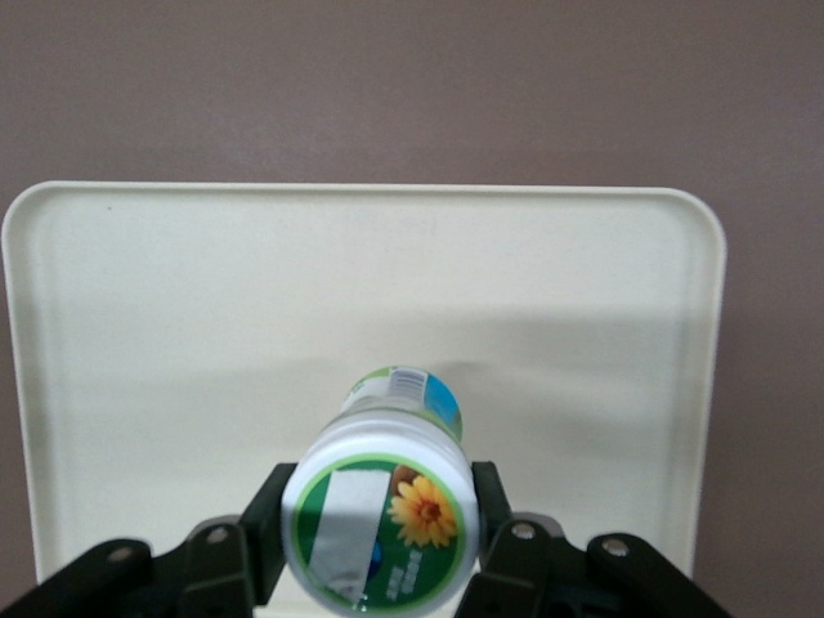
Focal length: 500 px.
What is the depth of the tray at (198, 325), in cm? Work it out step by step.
Physical span: about 39.0 cm
Edges: (18, 380), (711, 374)
Span in the image = sqrt((711 - 18)^2 + (380 - 374)^2) = 693 px
Depth = focal length * physical span / span in the image = 500 * 39.0 / 693 = 28.1 cm
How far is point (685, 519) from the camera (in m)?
0.281
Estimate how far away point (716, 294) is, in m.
0.260
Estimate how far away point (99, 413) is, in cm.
29.0
